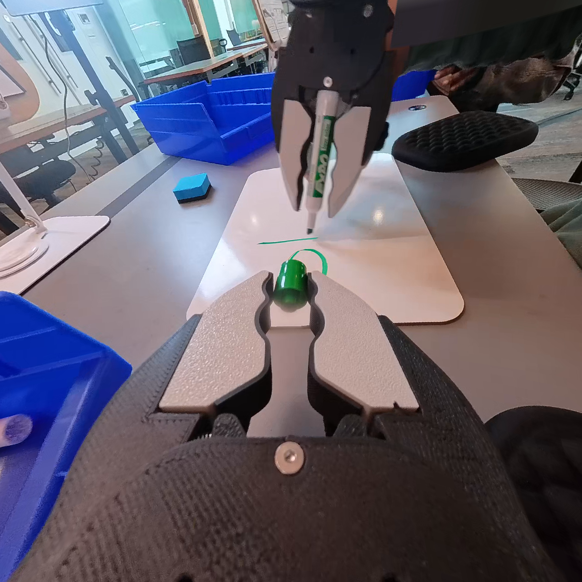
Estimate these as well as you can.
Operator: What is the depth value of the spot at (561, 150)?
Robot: The distance from the camera to the spot at (561, 150) is 166.7 centimetres.
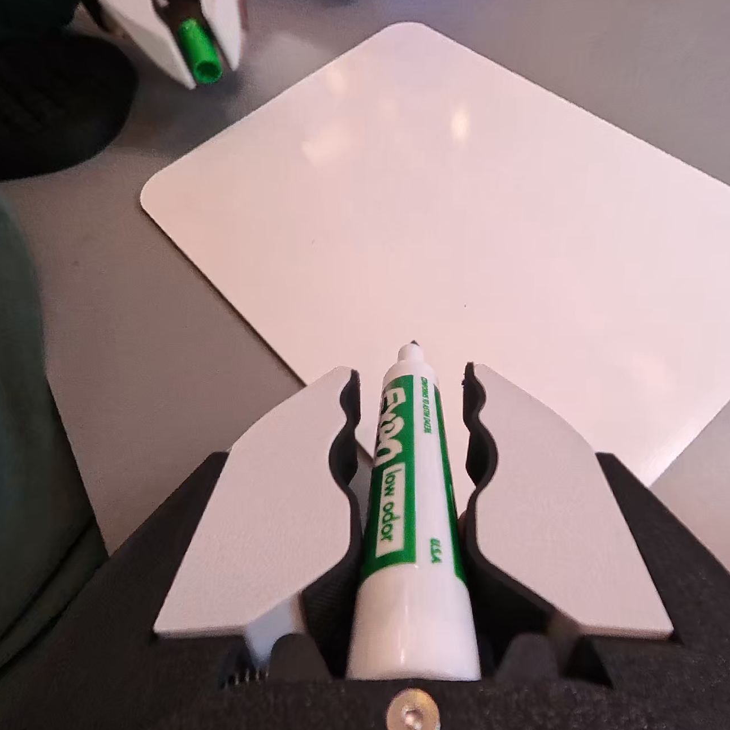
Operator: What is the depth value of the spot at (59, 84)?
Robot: The distance from the camera to the spot at (59, 84) is 34.9 centimetres.
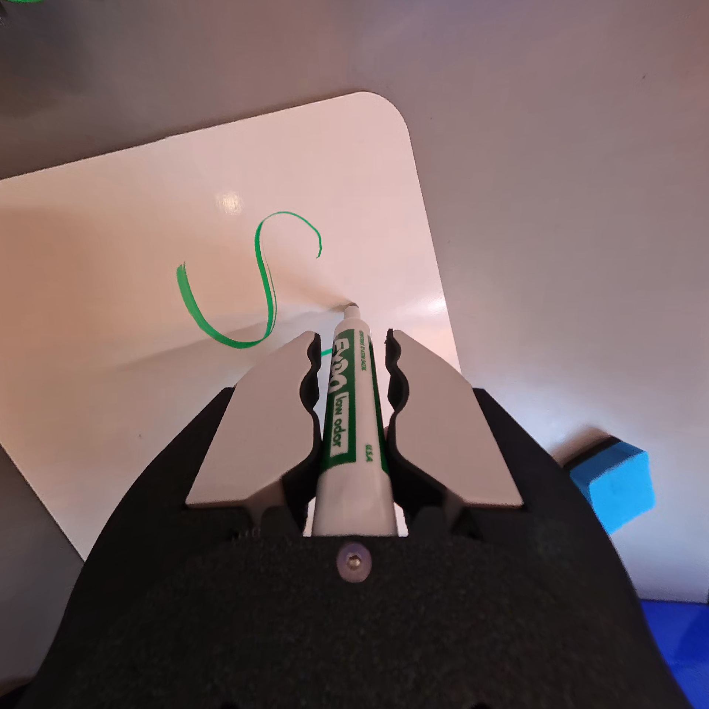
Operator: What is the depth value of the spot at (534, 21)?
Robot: The distance from the camera to the spot at (534, 21) is 14.9 centimetres.
